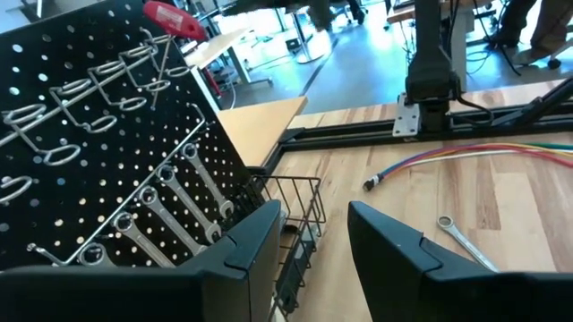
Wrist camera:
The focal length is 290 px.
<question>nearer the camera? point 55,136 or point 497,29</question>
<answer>Point 55,136</answer>
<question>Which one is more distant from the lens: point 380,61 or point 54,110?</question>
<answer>Point 380,61</answer>
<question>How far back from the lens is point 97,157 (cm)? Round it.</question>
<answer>Roughly 27 cm</answer>
